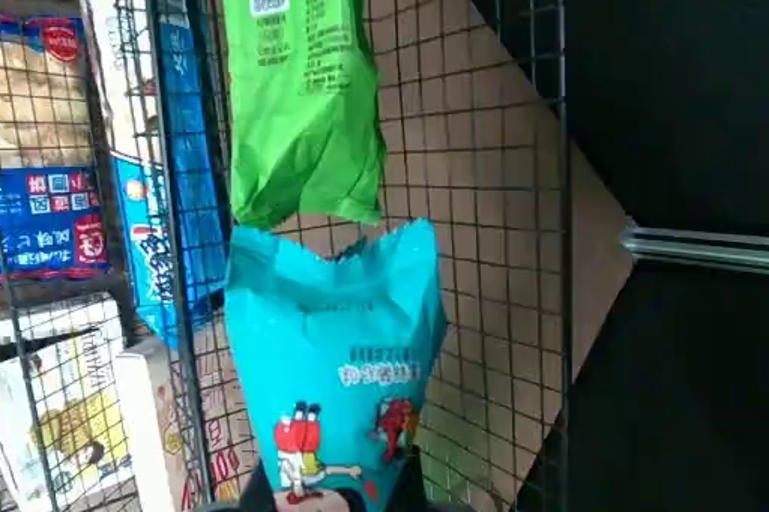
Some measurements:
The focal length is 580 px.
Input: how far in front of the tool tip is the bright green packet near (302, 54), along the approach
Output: 3.5cm.
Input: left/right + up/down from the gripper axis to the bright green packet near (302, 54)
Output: Left: 1.4cm; up: 11.6cm.
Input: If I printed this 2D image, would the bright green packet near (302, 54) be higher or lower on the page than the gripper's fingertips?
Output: Higher.
